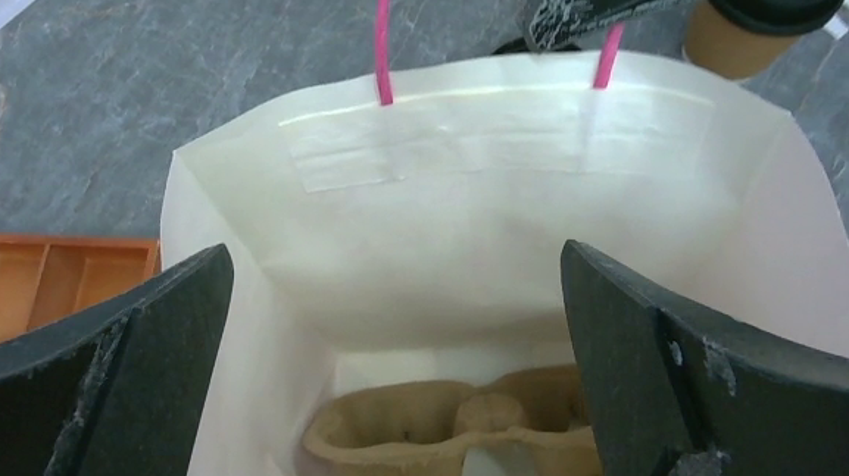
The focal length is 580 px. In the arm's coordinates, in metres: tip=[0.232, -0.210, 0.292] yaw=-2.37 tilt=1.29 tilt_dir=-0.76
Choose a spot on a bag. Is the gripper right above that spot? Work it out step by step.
Bag: pixel (395, 235)
Going straight down, the gripper lands at: (453, 368)
Gap right in the picture ≈ -0.016 m
Gap up in the picture ≈ 0.041 m
Picture right, in the arm's axes = (cos(yaw), sin(yaw)) = (cos(-2.37), sin(-2.37)) = (-0.717, -0.697)
Picture up, in the arm's axes = (-sin(yaw), cos(yaw)) = (0.697, -0.717)
Move = gap right · picture right + gap up · picture up = -0.016 · (-0.717, -0.697) + 0.041 · (0.697, -0.717) = (0.040, -0.018) m
New position = tip + move = (0.232, -0.210) + (0.040, -0.018) = (0.272, -0.228) m
Distance to move = √(0.040² + (-0.018)²) = 0.044 m
Lined up (within 0.02 m)? 0.044 ≥ 0.02, so no
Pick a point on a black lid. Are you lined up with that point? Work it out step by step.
Black lid: pixel (796, 5)
Going straight down, the gripper lands at: (453, 368)
Gap right in the picture ≈ 0.228 m
Gap up in the picture ≈ 0.206 m
Picture right, in the arm's axes = (cos(yaw), sin(yaw)) = (cos(-2.37), sin(-2.37)) = (-0.717, -0.697)
Picture up, in the arm's axes = (-sin(yaw), cos(yaw)) = (0.697, -0.717)
Move = gap right · picture right + gap up · picture up = 0.228 · (-0.717, -0.697) + 0.206 · (0.697, -0.717) = (-0.020, -0.307) m
New position = tip + move = (0.232, -0.210) + (-0.020, -0.307) = (0.212, -0.517) m
Distance to move = √((-0.020)² + (-0.307)²) = 0.308 m
Lined up (within 0.02 m)? 0.308 ≥ 0.02, so no
